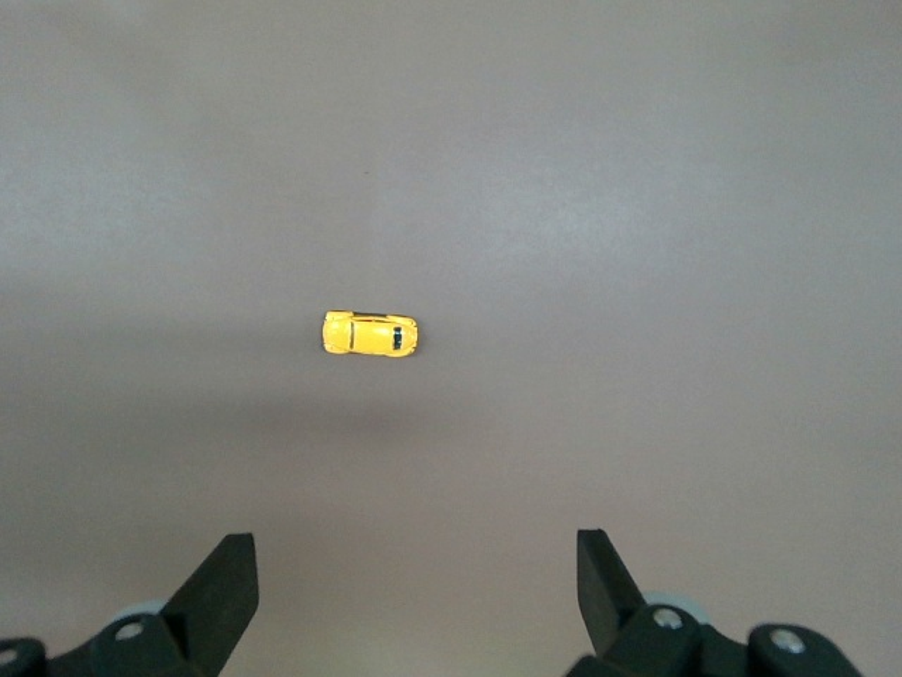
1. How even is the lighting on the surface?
It is uneven, with soft bright patches and some darker, shadowy areas.
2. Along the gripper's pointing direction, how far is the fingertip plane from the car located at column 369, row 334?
425 mm
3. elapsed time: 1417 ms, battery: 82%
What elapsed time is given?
1417 ms
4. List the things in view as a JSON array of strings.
["yellow toy car", "left gripper finger", "right gripper finger", "grey surface"]
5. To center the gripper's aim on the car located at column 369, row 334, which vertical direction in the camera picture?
up
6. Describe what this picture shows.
A small yellow toy car sits on a plain greyish surface, seen from above, with two dark gripper fingers at the bottom edge.
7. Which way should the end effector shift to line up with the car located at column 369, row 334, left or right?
left
